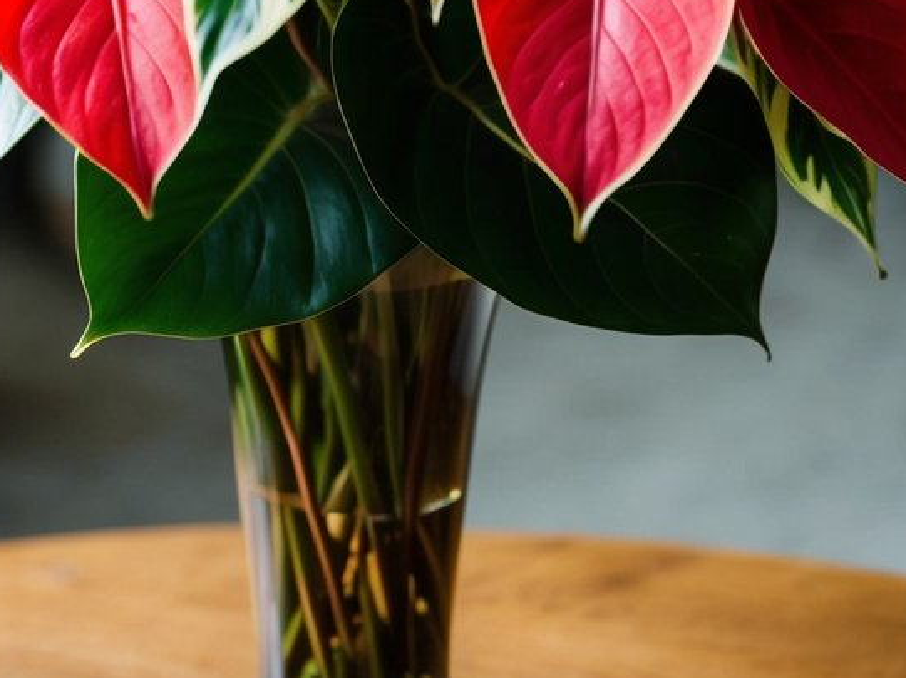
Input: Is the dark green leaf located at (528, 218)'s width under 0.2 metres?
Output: Yes
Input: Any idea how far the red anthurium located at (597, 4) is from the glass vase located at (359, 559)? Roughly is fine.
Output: Roughly 0.3 metres in a straight line.
